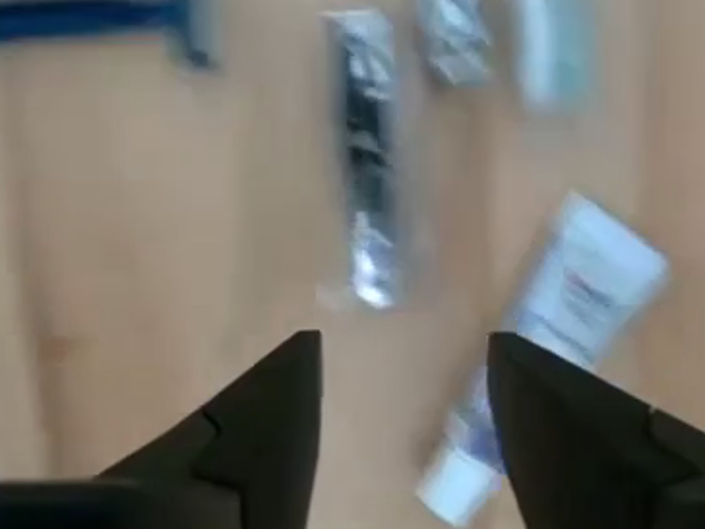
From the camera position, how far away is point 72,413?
7.39 inches

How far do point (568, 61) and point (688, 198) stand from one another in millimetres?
58

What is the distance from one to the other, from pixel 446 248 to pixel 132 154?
9.5cm

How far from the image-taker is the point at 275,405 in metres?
0.078

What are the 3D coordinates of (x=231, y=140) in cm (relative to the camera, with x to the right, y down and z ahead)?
(-3.4, -3.5, 17.8)

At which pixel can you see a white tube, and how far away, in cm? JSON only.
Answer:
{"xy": [564, 299], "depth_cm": 18.4}

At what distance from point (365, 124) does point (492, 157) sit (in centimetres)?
4.0

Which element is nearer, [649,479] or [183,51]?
[649,479]

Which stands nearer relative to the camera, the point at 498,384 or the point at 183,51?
the point at 498,384

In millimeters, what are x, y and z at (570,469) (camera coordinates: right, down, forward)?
(26, 25, 75)

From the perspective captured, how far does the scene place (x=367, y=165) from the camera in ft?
0.590

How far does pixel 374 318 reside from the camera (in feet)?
0.625

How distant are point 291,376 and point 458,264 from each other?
111mm

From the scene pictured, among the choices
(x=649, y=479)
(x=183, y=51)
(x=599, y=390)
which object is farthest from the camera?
(x=183, y=51)

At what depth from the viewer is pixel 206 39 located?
170mm

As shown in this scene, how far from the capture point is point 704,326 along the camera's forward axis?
0.656ft

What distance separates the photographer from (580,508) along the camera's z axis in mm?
74

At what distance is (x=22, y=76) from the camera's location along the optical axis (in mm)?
171
